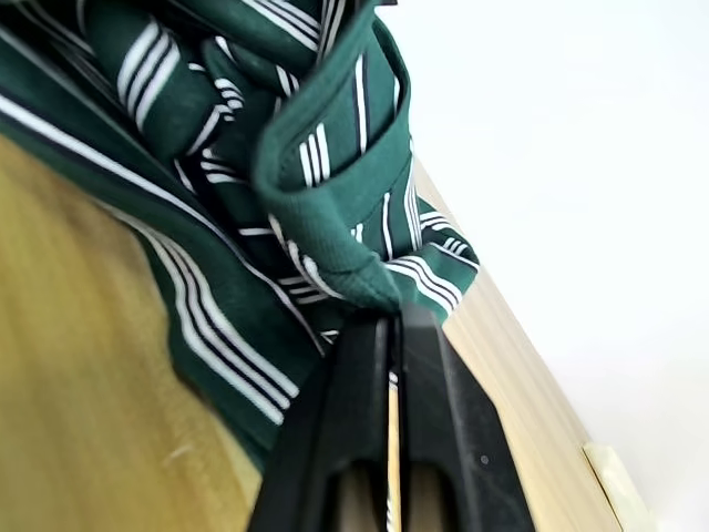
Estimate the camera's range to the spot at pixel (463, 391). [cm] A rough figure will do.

6

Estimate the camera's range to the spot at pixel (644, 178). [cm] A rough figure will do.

51

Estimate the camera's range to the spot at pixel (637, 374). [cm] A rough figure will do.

56

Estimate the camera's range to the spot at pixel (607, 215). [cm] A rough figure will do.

54

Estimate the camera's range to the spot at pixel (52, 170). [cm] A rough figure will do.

12

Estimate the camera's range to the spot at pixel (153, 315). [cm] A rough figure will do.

12

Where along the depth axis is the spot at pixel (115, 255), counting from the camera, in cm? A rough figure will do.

12

